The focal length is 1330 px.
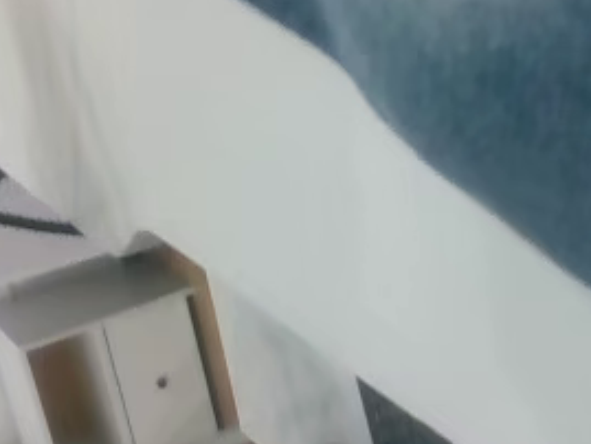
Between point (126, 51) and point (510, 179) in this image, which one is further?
point (126, 51)

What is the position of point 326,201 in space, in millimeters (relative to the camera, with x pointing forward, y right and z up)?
(301, 7, 5)

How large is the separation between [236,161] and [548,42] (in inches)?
6.43

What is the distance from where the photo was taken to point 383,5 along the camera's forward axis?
220 mm

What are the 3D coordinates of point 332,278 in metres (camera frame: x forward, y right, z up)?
(0.310, 0.009, -0.013)

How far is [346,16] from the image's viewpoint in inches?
9.20

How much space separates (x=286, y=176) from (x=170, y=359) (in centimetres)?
303.7

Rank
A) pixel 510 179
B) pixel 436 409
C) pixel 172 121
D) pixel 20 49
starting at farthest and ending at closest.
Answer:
pixel 20 49 → pixel 172 121 → pixel 436 409 → pixel 510 179

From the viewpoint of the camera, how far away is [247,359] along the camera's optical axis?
1.492m

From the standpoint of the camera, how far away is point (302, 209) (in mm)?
314

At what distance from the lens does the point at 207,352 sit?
3.296 meters

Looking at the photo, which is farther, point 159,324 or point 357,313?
point 159,324

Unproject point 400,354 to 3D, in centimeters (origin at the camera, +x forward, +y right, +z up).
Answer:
(28.9, 2.3, -2.9)

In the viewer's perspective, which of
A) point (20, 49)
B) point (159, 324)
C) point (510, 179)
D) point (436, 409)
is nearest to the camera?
point (510, 179)

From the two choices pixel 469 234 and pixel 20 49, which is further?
pixel 20 49

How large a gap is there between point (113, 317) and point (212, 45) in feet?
9.650

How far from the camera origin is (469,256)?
0.814ft

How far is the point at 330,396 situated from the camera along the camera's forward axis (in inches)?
50.90

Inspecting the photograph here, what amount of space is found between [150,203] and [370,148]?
16.6cm

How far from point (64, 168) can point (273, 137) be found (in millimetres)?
215

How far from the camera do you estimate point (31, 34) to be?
0.497m

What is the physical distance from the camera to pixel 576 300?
0.721 ft

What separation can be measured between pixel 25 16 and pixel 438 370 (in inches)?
10.96
